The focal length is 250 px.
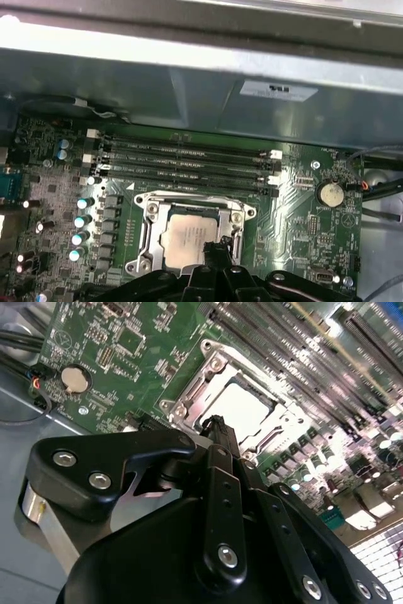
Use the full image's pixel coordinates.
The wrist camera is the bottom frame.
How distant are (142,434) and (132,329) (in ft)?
0.339

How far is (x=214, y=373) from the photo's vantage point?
0.180 m

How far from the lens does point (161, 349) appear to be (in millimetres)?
177

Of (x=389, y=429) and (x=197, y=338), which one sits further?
(x=389, y=429)

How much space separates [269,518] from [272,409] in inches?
4.80

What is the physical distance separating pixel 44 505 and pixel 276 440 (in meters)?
0.178

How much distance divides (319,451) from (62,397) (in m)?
0.223

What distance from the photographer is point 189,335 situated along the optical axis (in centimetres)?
17.1

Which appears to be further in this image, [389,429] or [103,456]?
[389,429]

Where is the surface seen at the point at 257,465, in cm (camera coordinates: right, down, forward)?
(5.2, 1.3, 22.9)

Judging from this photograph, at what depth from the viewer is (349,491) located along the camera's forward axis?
237 millimetres

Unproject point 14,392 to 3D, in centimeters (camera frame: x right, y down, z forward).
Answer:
(-15.0, -4.7, 19.9)

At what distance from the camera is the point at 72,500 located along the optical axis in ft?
0.231

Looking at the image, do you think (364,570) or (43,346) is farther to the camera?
(43,346)

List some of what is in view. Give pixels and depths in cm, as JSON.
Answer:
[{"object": "cpu", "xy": [242, 406], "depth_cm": 18.9}]

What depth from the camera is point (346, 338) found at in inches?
6.48

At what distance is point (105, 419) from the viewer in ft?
0.698

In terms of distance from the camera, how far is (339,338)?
0.165m
